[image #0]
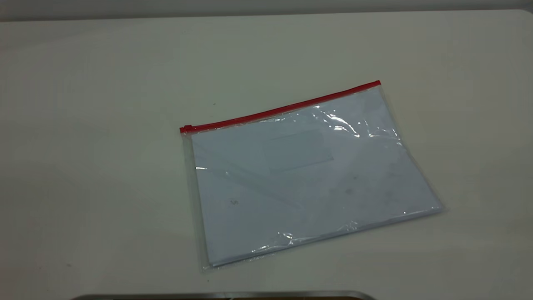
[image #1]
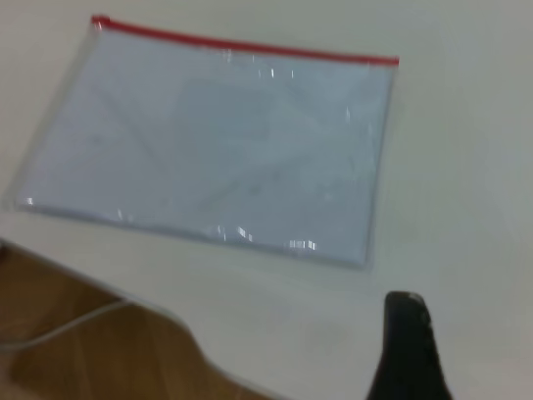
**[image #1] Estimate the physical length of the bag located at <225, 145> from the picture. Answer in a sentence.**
Tip to tip, the bag located at <225, 145> measures about 12.4in.

